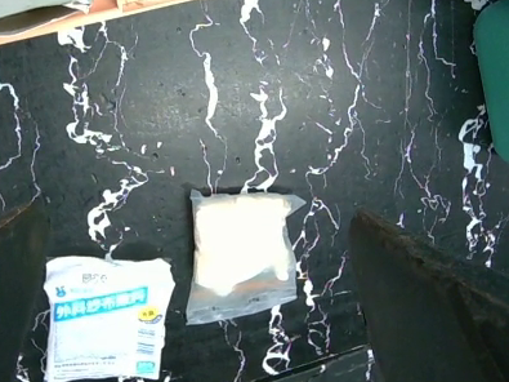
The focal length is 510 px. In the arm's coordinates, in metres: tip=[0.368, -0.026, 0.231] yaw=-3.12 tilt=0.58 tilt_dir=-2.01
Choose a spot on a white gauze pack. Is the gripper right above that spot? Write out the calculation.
White gauze pack: at (108, 305)
Where the gripper would land: (113, 68)
Offset right in the picture ≈ -0.017 m
Offset up in the picture ≈ -0.175 m
Picture right, in the arm's axes = (cos(yaw), sin(yaw)) = (cos(-3.12), sin(-3.12)) = (-1.000, -0.022)
Picture up, in the arm's axes = (-sin(yaw), cos(yaw)) = (0.022, -1.000)
Move = offset right × picture right + offset up × picture up = -0.017 × (-1.000, -0.022) + (-0.175) × (0.022, -1.000) = (0.013, 0.175) m
Goal = tip + move = (0.368, -0.026) + (0.013, 0.175) = (0.381, 0.149) m
Distance to move = √(0.013² + 0.175²) = 0.175 m
Lined up (within 0.02 m)? 0.175 ≥ 0.02, so no
